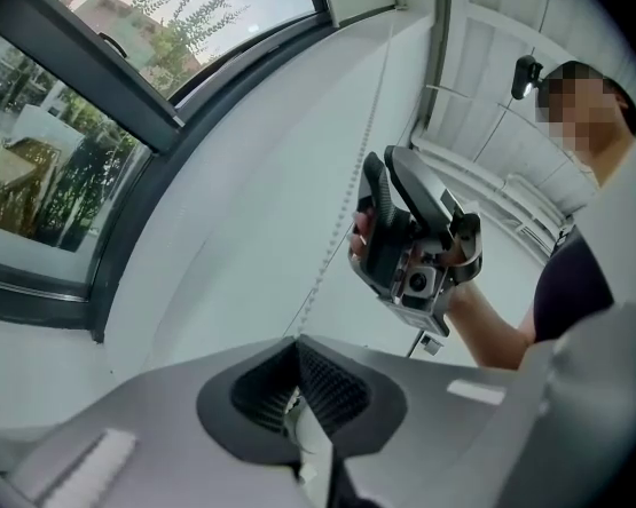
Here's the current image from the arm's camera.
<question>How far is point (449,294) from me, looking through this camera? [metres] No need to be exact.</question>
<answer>~0.16 m.</answer>
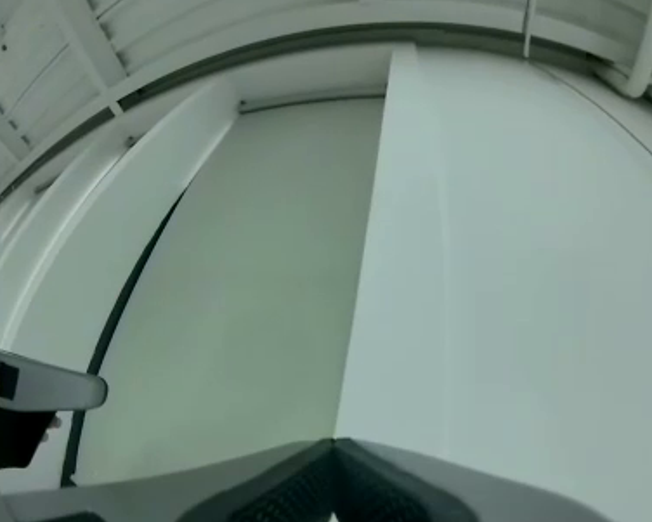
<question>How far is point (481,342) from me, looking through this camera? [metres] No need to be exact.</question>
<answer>~0.21 m.</answer>
